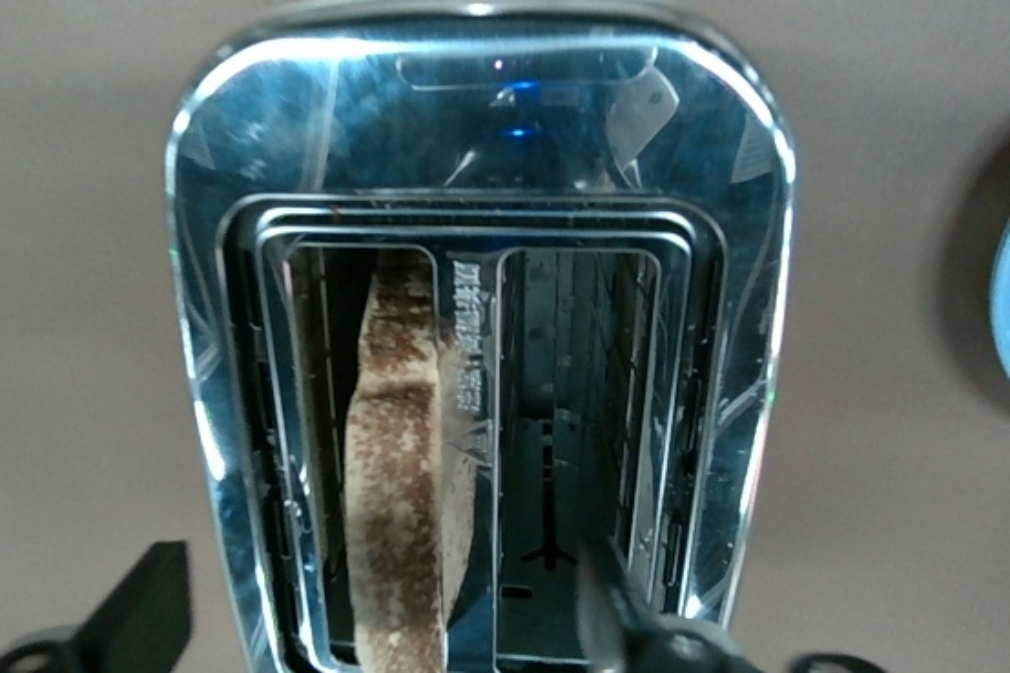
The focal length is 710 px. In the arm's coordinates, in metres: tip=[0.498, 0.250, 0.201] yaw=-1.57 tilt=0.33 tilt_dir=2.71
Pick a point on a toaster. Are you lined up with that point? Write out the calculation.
Toaster: pixel (569, 146)
Spot straight below the gripper: (388, 557)
Error right in the picture ~ 0.037 m
Error up in the picture ~ 0.090 m
Picture right, in the arm's axes = (cos(yaw), sin(yaw)) = (cos(-1.57), sin(-1.57)) = (0.001, -1.000)
Picture up, in the arm's axes = (-sin(yaw), cos(yaw)) = (1.000, 0.001)
Move = error right * picture right + error up * picture up = 0.037 * (0.001, -1.000) + 0.090 * (1.000, 0.001) = (0.090, -0.037) m
New position = tip + move = (0.498, 0.250) + (0.090, -0.037) = (0.588, 0.213) m
Distance to move = sqrt(0.090**2 + (-0.037)**2) = 0.097 m
Lined up (within 0.02 m)? 0.097 >= 0.02, so no
